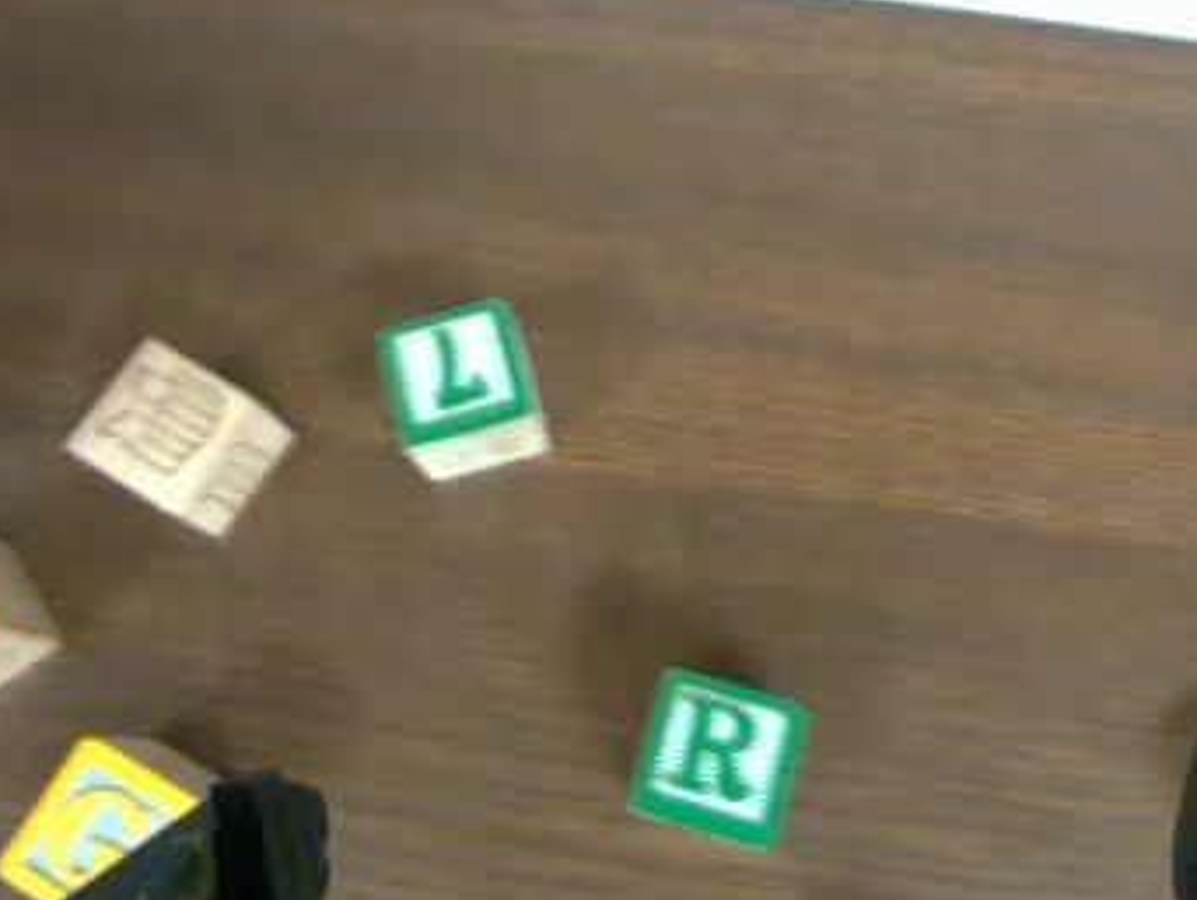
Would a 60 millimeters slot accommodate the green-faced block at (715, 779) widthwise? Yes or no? Yes.
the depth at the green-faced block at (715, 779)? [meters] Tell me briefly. In camera coordinates, the green-faced block at (715, 779) has a depth of 0.234 meters.
